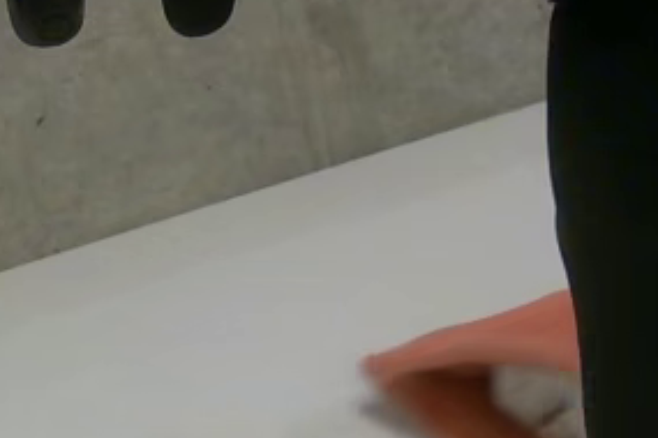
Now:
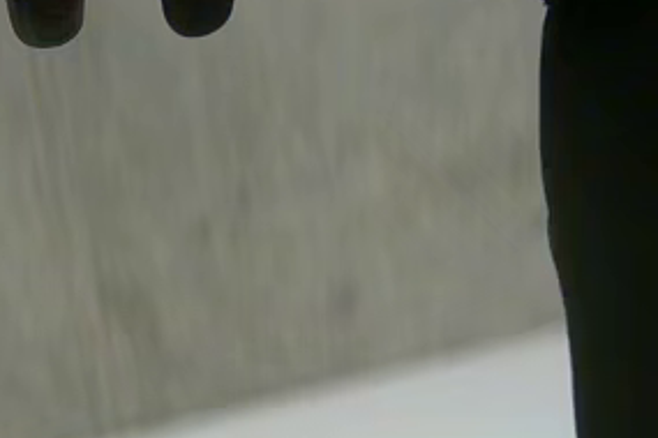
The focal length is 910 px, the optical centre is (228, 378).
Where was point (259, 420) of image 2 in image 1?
[470, 135]
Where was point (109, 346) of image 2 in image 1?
[320, 72]
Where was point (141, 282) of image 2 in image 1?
[348, 3]
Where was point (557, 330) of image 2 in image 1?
out of view
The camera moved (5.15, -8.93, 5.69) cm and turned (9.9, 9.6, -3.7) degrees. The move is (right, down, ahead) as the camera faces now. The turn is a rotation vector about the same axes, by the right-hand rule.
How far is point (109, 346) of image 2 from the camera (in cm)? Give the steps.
In image 1: (320, 72)
Lens distortion: small
Corrected for the turn = (320, 72) rotated by (-9.9, -9.6, 3.7) degrees = (180, 241)
Parallax in y = 241 - 346 = -105 px
Pixels from centre = 241 - 378 = -137 px
Depth = (focal length · move down - pixels from centre · move ahead) / parallax = (910 · (-8.93) - (-137) · 5.69) / (-105) = (-8126.3 - (-779.53)) / (-105) = -7346.77 / (-105) = 70.0 cm
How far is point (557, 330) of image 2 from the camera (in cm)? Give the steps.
In image 1: out of view, so can't triangulate
Estimated depth ≈ 83.8 cm
